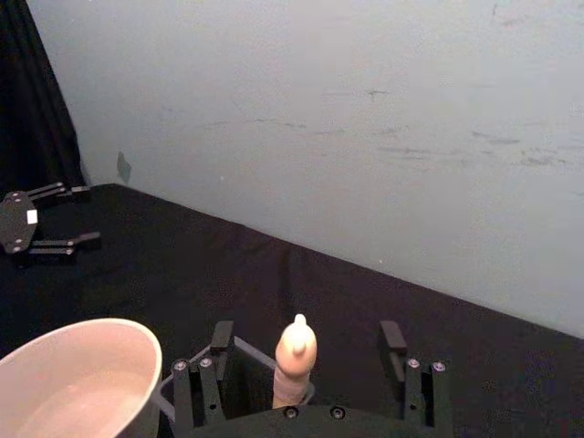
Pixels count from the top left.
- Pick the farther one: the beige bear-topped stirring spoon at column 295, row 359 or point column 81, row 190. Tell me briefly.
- Point column 81, row 190 is farther.
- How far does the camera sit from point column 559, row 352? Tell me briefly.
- 32.1 centimetres.
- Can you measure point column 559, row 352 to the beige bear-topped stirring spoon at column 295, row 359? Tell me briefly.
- The distance is about 30.6 centimetres.
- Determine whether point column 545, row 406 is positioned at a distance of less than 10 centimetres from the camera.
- no
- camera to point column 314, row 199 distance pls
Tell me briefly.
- The depth is 49.1 centimetres.
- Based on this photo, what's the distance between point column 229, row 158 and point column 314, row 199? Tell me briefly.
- Roughly 16.5 centimetres in a straight line.
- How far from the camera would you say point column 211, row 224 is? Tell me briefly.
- Looks like 60.9 centimetres.
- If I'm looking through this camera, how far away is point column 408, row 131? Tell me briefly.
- 37.5 centimetres.
